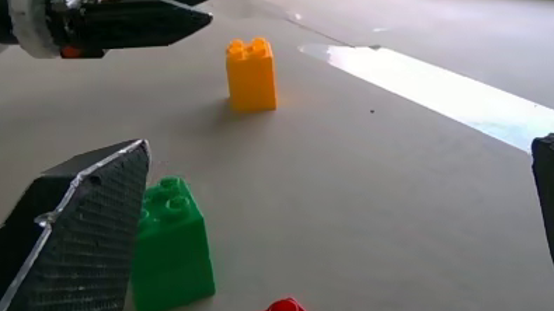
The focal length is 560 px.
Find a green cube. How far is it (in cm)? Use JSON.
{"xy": [170, 265], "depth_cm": 21.0}
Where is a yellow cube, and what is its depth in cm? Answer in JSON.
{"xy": [248, 62], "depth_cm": 35.5}
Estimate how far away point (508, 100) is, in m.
0.352
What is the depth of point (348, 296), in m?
0.214
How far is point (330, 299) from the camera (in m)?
0.214
